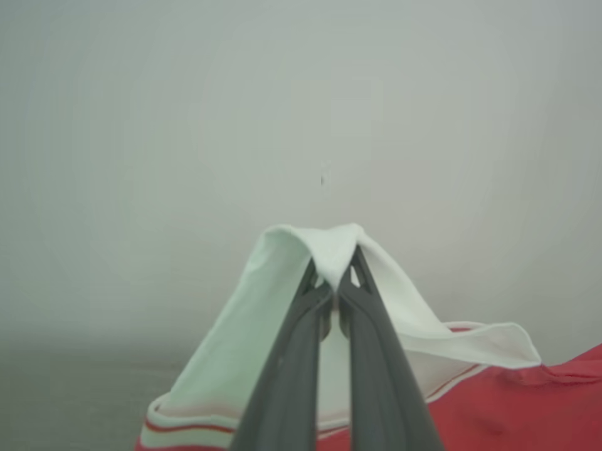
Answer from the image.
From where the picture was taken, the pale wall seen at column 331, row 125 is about 16 inches away.
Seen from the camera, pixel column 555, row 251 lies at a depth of 22 inches.
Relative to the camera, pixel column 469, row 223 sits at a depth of 20 inches.
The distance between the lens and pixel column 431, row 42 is 15 inches.
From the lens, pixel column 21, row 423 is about 11 inches away.
